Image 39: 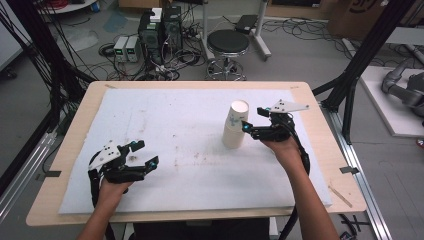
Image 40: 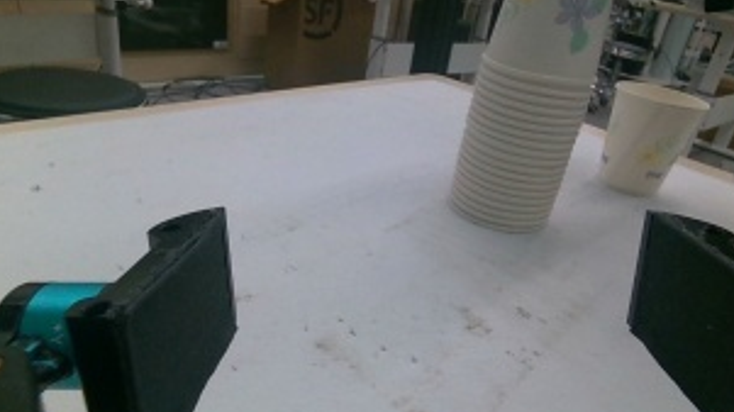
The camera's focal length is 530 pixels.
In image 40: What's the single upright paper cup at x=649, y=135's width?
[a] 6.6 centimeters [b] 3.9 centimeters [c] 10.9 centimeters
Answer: a
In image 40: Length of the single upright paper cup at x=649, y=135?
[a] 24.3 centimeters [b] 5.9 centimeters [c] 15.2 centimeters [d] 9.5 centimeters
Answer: d
